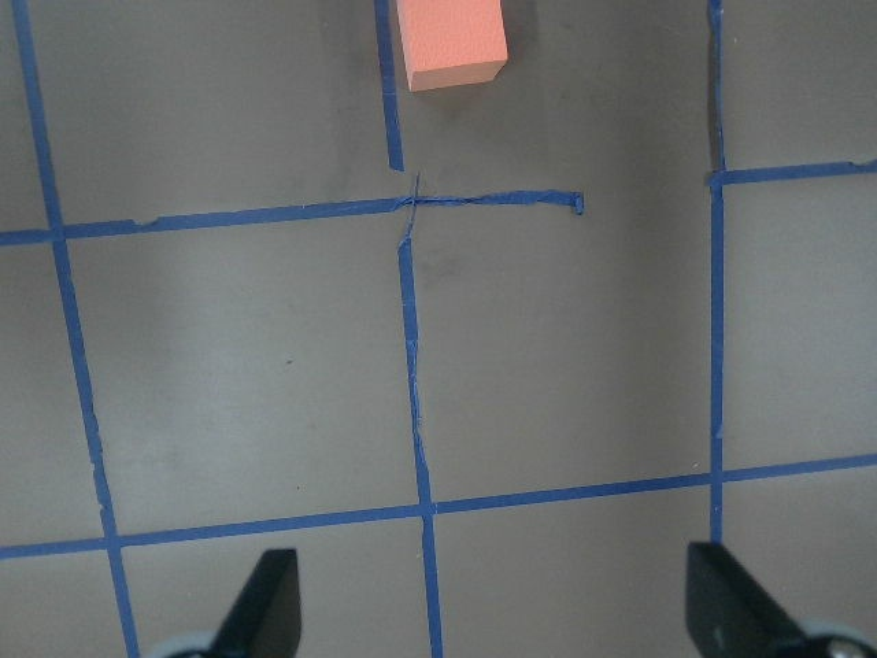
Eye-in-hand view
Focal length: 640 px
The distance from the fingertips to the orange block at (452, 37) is 330 mm.
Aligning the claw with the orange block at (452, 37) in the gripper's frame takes 7 mm left and 213 mm up.
